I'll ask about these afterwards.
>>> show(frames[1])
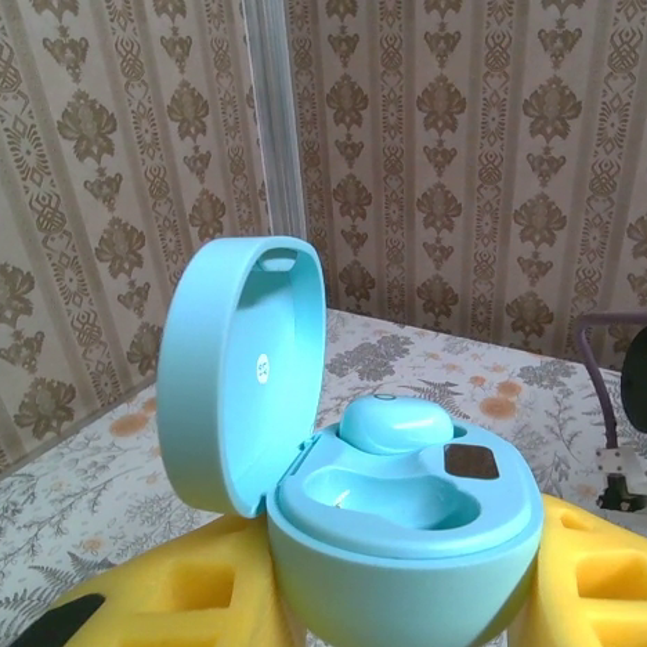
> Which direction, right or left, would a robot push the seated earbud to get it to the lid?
left
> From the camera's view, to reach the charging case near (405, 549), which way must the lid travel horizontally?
right
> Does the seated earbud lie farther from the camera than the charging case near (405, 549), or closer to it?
farther
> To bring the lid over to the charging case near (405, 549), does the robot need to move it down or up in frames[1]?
down
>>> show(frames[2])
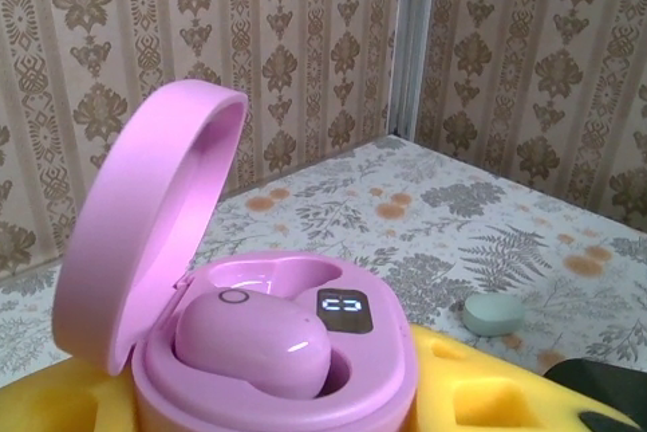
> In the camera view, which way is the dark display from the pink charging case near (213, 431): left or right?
right
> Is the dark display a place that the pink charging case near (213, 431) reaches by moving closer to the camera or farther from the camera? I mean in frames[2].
farther
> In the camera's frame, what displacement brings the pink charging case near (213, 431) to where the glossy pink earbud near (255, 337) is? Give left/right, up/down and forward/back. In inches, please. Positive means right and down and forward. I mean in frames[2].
[+0.2, -0.3, +0.3]
